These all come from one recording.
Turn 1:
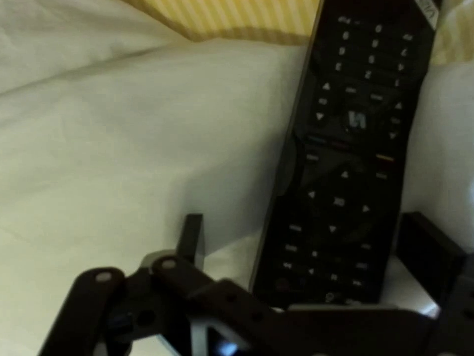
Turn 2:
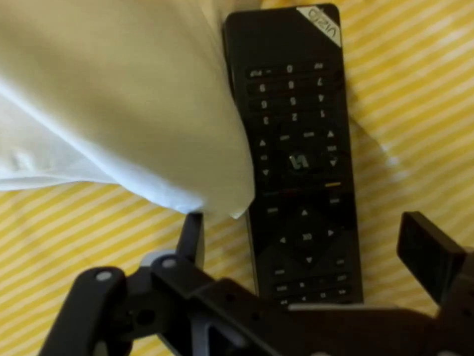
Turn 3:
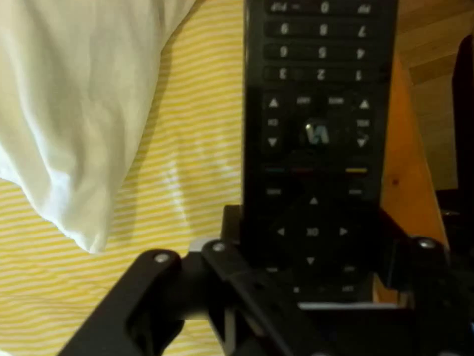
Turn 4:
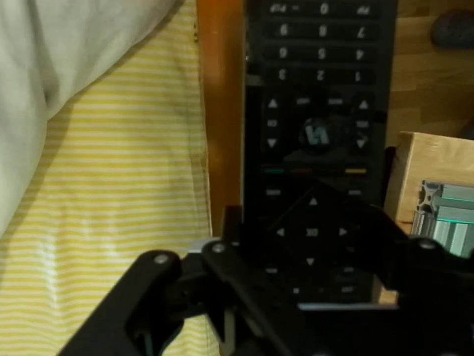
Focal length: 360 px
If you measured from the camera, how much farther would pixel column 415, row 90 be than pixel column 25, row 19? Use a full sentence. The range offset of pixel column 415, row 90 beyond pixel column 25, row 19 is 1051 millimetres.
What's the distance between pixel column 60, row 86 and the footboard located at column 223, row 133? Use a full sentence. As the crow flies, pixel column 60, row 86 to the footboard located at column 223, row 133 is 132 millimetres.
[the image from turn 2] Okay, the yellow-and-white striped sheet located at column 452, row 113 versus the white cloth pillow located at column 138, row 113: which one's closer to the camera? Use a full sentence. Of the two, the yellow-and-white striped sheet located at column 452, row 113 and the white cloth pillow located at column 138, row 113, the one nearest the camera is the white cloth pillow.
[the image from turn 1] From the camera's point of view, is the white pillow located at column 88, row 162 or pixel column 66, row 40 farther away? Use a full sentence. Out of pixel column 66, row 40 and the white pillow located at column 88, row 162, the one further from the camera is pixel column 66, row 40.
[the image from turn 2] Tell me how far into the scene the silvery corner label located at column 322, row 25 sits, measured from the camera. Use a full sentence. The camera sees the silvery corner label located at column 322, row 25 at a depth of 173 millimetres.
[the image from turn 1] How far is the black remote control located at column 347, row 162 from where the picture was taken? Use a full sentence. By my estimate, the black remote control located at column 347, row 162 is 155 millimetres from the camera.
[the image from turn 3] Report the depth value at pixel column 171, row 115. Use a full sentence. The distance between the camera and pixel column 171, row 115 comes out to 388 millimetres.
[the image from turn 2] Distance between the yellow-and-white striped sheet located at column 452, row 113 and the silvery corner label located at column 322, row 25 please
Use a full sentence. Measured in 3D, the distance from the yellow-and-white striped sheet located at column 452, row 113 to the silvery corner label located at column 322, row 25 is 81 millimetres.
